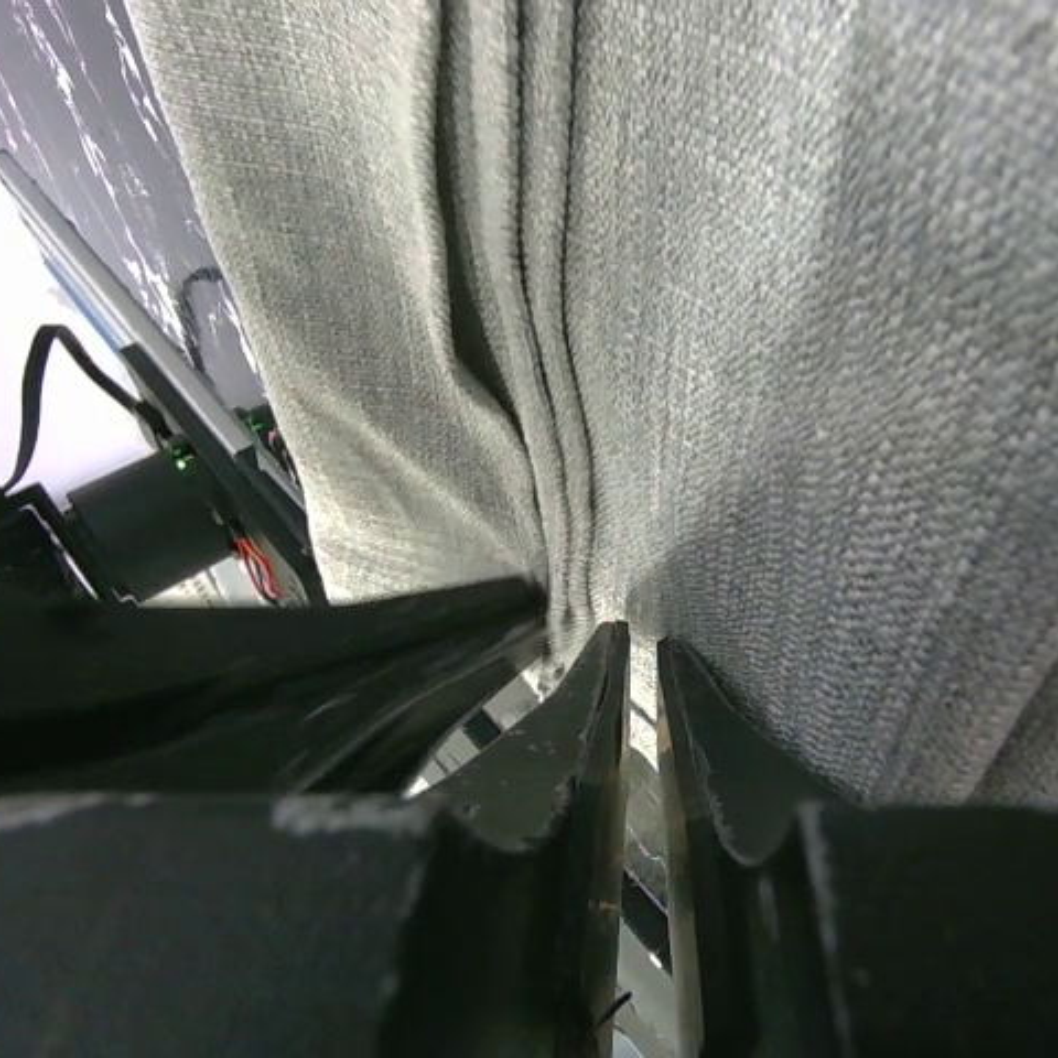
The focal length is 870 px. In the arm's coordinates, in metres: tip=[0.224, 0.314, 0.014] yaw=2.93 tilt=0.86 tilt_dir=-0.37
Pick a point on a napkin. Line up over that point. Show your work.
Napkin: pixel (926, 353)
Where the gripper would land: (641, 648)
Error right in the picture ≈ 0.039 m
Error up in the picture ≈ 0.076 m
Picture right, in the arm's axes = (cos(yaw), sin(yaw)) = (cos(2.93), sin(2.93)) = (-0.978, 0.210)
Picture up, in the arm's axes = (-sin(yaw), cos(yaw)) = (-0.210, -0.978)
Move = error right × picture right + error up × picture up = 0.039 × (-0.978, 0.210) + 0.076 × (-0.210, -0.978) = (-0.054, -0.066) m
Target = tip + move = (0.224, 0.314) + (-0.054, -0.066) = (0.170, 0.248) m
Length of the move = √((-0.054)² + (-0.066)²) = 0.085 m
Lined up before moving (within 0.02 m)? 0.085 ≥ 0.02, so no
